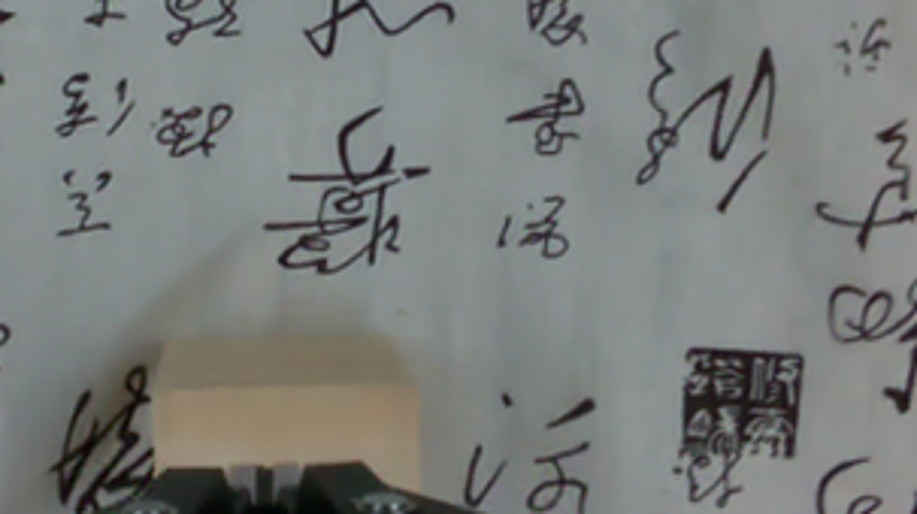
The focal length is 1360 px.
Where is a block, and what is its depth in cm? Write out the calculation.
Location: (267, 403)
Opposite edges: (152, 414), (419, 414)
Apparent size = 419 − 152 = 267 px
True size ≈ 6.1 cm
Depth = focal length × true size ÷ apparent size = 1360 × 6.1 ÷ 267 = 31.1 cm
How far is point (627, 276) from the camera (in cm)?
36.1
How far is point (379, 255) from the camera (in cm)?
36.1
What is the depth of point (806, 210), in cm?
36.0
